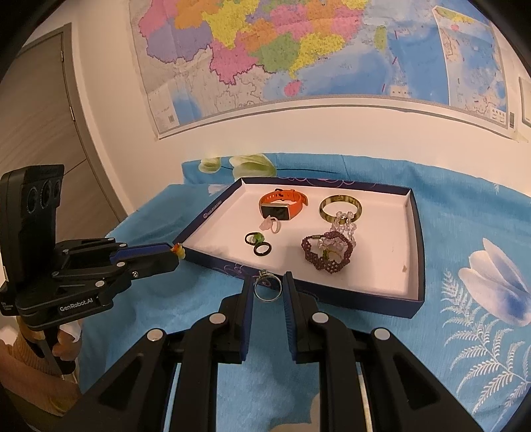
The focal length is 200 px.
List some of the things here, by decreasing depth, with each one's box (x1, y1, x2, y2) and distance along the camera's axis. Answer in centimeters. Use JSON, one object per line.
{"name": "orange smartwatch", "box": [259, 188, 308, 221], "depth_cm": 27.7}
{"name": "green stone ring", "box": [245, 232, 265, 246], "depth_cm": 26.1}
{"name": "green bangle bracelet", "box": [319, 195, 362, 225], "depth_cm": 25.9}
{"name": "dark red beaded bracelet", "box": [301, 231, 353, 274], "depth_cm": 21.1}

